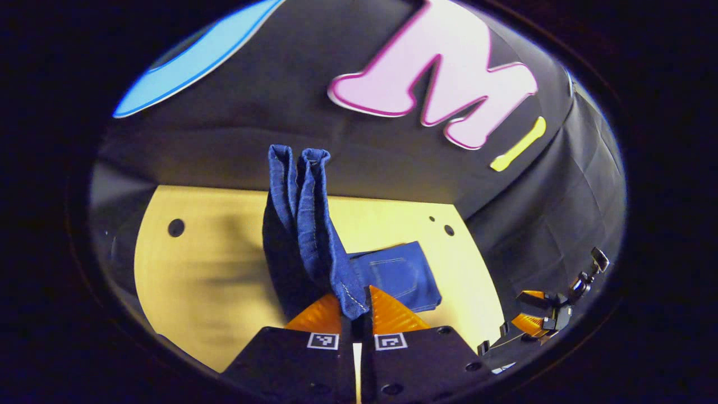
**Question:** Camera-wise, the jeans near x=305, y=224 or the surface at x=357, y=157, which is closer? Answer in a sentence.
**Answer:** Of the jeans near x=305, y=224 and the surface at x=357, y=157, the shallower in depth is the jeans near x=305, y=224.

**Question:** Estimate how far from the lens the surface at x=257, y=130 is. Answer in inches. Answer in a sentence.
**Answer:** The distance between the lens and the surface at x=257, y=130 is 7.0 inches.

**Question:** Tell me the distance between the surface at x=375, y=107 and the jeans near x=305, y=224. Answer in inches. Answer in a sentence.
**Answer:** A straight line from the surface at x=375, y=107 to the jeans near x=305, y=224 would be 6.8 inches long.

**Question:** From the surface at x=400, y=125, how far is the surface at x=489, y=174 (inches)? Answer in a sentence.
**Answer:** A string stretched from the surface at x=400, y=125 to the surface at x=489, y=174 would measure 16.2 inches.

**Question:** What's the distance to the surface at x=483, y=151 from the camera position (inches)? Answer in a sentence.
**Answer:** The camera sees the surface at x=483, y=151 at a depth of 12.2 inches.

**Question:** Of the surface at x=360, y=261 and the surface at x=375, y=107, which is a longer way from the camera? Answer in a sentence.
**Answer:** Of the two, the surface at x=360, y=261 and the surface at x=375, y=107, the farther is the surface at x=360, y=261.

